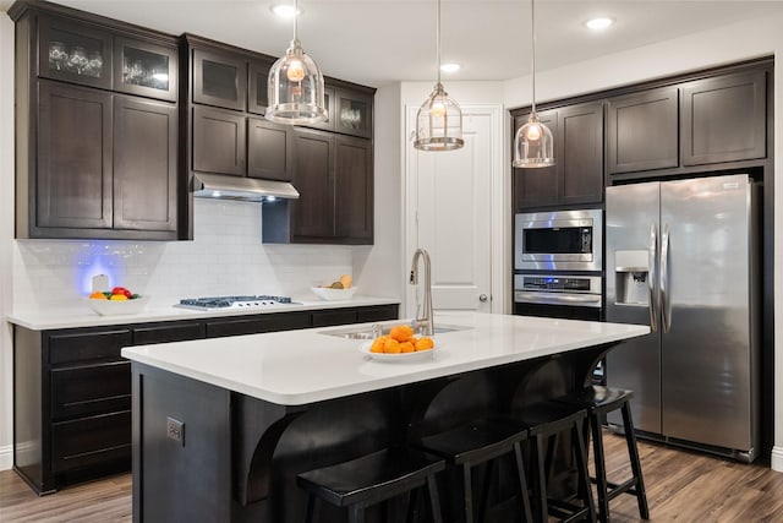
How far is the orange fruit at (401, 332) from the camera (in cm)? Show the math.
Edges: (389, 334), (414, 333)
Real span ≈ 8.8 cm
Span in the image = √((414 - 389)² + (334 - 333)²) = 25 px
Focal length ≈ 630 px
Distance from the camera = focal length · real span / span in the image = 630 · 8.8 / 25 = 221.8 cm
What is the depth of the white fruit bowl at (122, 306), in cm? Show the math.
Edges: (90, 306), (147, 303)
Real span ≈ 33.6 cm
Span in the image = √((147 - 90)² + (306 - 303)²) = 57 px
Distance from the camera = focal length · real span / span in the image = 630 · 33.6 / 57 = 371.4 cm
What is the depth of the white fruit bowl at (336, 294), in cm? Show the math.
Edges: (311, 290), (356, 290)
Real span ≈ 35.9 cm
Span in the image = 356 - 311 = 45 px
Distance from the camera = focal length · real span / span in the image = 630 · 35.9 / 45 = 502.6 cm
